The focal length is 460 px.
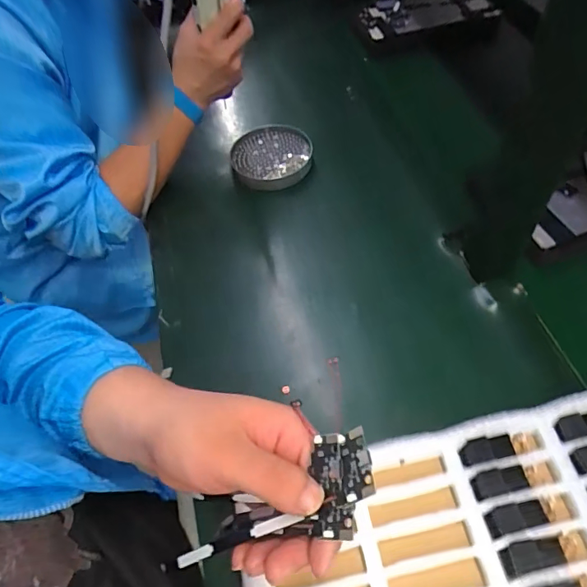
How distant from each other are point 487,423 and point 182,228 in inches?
18.88

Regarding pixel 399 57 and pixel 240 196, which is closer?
pixel 240 196

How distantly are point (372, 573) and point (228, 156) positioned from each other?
0.521 meters

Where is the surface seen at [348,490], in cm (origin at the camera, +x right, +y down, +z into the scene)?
(2.8, 9.8, 22.9)

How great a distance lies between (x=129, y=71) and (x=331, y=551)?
2.025 feet

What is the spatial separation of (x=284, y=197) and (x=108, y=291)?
0.359 metres

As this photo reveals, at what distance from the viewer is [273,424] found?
263 millimetres

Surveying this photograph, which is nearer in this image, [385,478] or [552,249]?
[385,478]

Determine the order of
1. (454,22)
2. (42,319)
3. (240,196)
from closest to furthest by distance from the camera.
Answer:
(42,319) → (240,196) → (454,22)

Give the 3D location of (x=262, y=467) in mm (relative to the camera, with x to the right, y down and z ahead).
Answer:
(-16, 90, 236)

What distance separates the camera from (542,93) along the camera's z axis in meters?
0.369

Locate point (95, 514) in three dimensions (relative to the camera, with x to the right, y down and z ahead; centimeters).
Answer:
(-12.4, 13.8, 28.7)

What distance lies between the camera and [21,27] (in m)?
0.471

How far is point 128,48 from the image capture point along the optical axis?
0.573m

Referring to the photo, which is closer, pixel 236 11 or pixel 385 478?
pixel 385 478

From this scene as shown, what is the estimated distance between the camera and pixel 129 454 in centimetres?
29.8

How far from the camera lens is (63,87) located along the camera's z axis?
530 mm

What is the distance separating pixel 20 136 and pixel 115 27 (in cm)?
17.4

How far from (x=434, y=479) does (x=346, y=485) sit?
155 mm

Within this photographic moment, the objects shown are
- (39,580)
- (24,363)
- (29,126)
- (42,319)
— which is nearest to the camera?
(39,580)

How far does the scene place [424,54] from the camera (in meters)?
1.006

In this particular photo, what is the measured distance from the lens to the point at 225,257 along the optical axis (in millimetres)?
693

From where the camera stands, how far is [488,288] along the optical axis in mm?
513
